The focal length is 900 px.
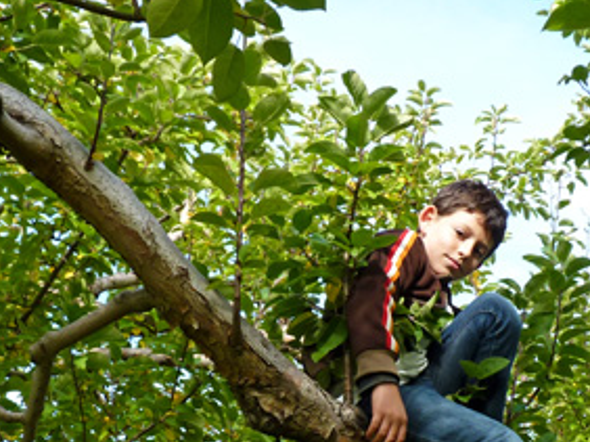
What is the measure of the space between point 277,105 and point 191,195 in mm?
4619

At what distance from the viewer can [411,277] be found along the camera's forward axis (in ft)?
9.15

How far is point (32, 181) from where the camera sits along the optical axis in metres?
4.80

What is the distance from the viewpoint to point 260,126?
2.16m

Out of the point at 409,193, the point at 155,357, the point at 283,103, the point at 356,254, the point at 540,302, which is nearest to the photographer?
the point at 283,103

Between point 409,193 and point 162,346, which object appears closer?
point 162,346

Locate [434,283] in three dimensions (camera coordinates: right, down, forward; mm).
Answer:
(454, 205, 2895)

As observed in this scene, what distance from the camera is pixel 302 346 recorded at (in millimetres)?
2790

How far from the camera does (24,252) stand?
4323 mm

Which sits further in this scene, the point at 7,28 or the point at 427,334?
the point at 7,28

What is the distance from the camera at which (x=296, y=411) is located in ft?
7.78

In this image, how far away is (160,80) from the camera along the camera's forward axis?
3272 mm

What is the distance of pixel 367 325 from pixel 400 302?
0.27m

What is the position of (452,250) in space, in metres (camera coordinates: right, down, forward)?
(0.55, 0.10, 3.08)

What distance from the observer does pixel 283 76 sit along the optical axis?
567 centimetres

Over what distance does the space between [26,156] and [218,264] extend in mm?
3882

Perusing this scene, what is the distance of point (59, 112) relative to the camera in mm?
4857

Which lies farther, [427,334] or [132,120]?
[132,120]

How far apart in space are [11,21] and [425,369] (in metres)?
2.86

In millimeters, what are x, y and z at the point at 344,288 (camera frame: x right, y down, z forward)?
(138, 188, 2487)

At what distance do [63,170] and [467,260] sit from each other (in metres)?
1.41

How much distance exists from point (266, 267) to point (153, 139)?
132cm

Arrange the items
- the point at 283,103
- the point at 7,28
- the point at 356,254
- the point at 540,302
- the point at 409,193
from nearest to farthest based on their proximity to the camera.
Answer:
the point at 283,103
the point at 356,254
the point at 540,302
the point at 7,28
the point at 409,193
